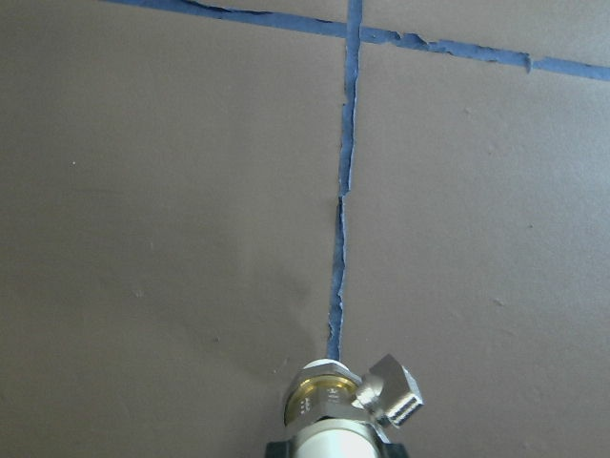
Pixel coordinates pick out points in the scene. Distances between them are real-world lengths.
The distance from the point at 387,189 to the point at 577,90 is 16.1 cm.
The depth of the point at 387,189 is 28.1 cm.
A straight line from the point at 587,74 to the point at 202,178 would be 27.9 cm long.
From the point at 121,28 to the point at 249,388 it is 22.2 cm.
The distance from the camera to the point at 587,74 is 31.5 cm.
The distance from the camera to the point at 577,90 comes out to 31.2 cm.
